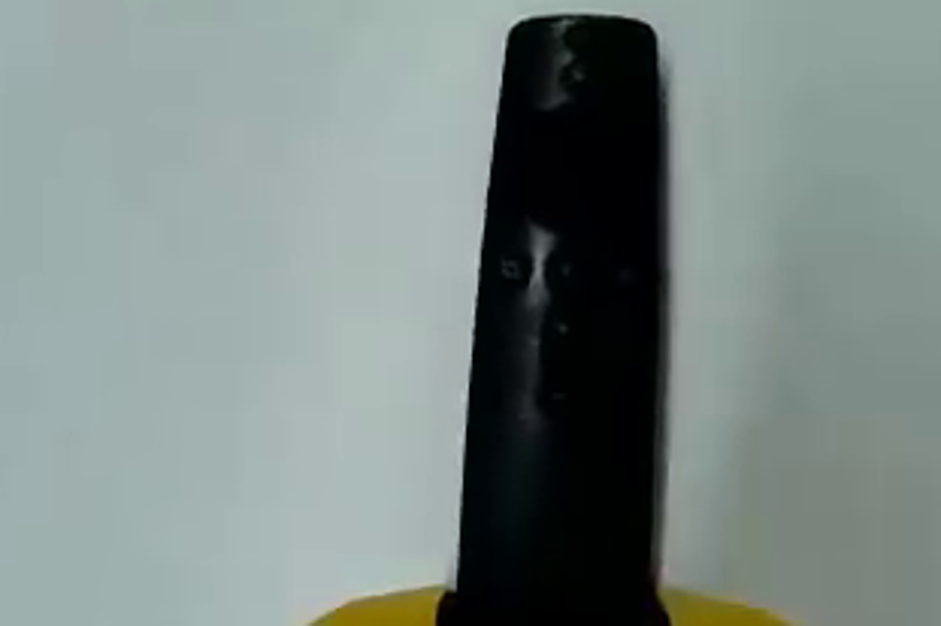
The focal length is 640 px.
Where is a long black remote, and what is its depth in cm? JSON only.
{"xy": [552, 612], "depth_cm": 10.6}
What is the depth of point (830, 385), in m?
0.135
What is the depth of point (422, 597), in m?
0.097
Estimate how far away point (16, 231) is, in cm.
16.3
